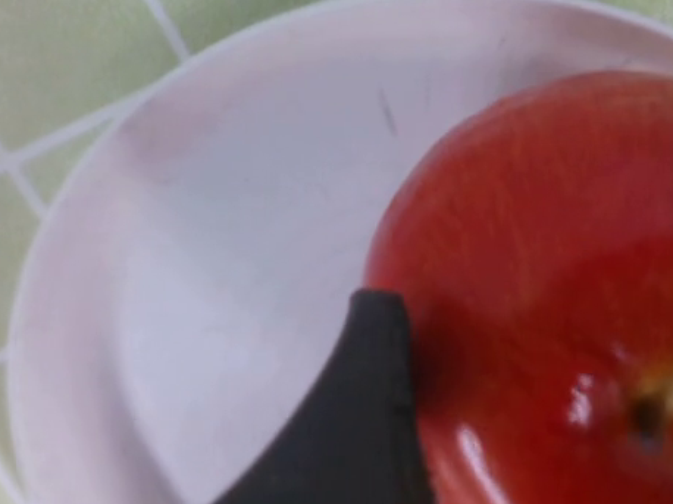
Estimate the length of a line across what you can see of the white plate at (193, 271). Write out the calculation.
Actual size ≈ 14.8 cm
Edges: (11, 403), (616, 12)
Size in the image = √((616 - 11)² + (403 - 12)²) = 720 px
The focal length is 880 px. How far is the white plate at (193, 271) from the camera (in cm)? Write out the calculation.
Distance = focal length × actual size / size in the image = 880 × 14.8 / 720 = 18.1 cm
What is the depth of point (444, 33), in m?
0.166
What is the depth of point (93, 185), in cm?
17.8
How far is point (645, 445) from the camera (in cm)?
9.9
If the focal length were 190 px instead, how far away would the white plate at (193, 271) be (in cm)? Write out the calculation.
Distance = focal length × actual size / size in the image = 190 × 14.8 / 720 = 3.9 cm
